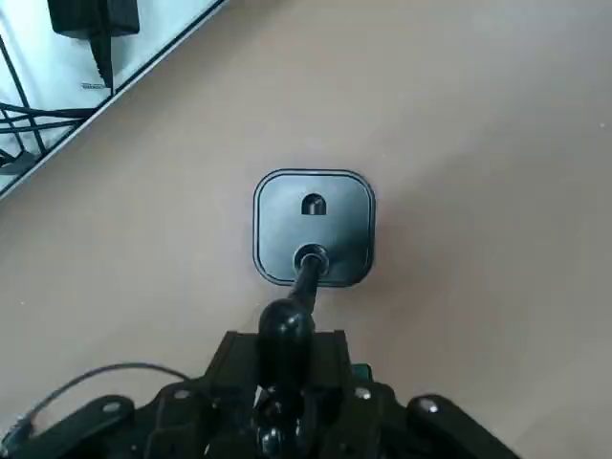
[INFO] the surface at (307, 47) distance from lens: 38.6 centimeters
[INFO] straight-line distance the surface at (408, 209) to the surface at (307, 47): 20.2 centimeters
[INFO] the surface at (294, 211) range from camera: 38.1 centimeters
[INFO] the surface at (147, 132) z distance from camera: 39.7 centimeters
